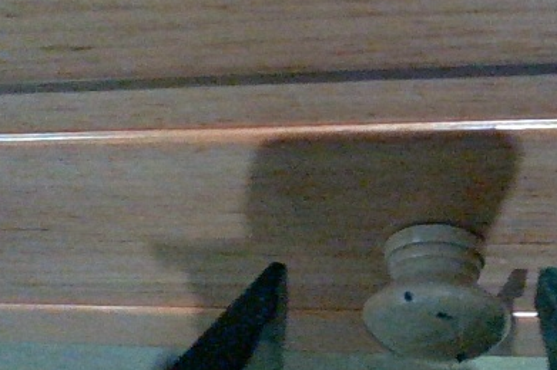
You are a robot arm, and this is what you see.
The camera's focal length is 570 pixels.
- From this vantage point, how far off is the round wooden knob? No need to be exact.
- 4 in.
